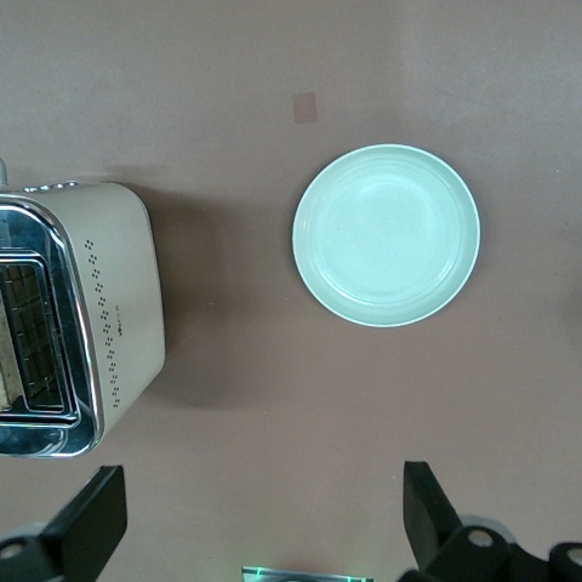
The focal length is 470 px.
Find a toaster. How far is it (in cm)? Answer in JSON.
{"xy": [40, 318], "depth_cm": 43.0}
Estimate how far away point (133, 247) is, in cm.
49.3
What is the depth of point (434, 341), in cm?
56.3
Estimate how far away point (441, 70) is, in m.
0.472
